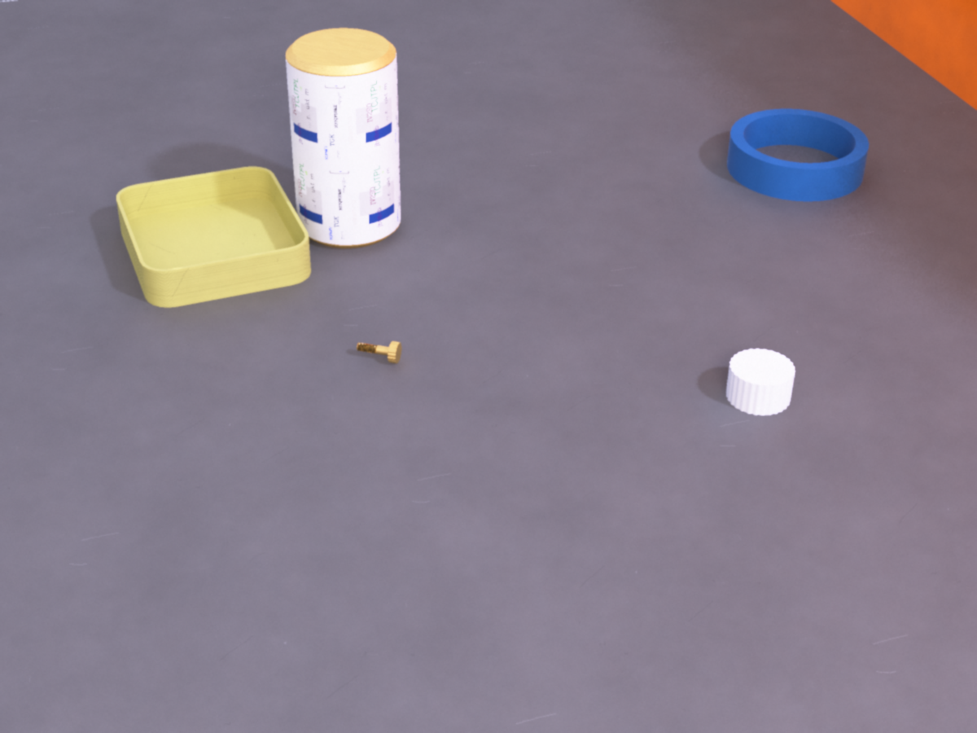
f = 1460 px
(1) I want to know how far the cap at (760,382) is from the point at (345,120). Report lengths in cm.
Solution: 29.0 cm
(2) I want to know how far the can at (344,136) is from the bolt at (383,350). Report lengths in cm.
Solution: 14.3 cm
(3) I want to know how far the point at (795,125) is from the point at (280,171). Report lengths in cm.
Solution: 36.4 cm
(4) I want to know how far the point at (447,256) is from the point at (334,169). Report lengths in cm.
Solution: 8.9 cm
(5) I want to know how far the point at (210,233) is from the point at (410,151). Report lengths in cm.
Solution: 17.4 cm
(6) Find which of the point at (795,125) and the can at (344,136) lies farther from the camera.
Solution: the point at (795,125)
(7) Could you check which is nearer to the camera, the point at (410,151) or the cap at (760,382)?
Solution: the cap at (760,382)
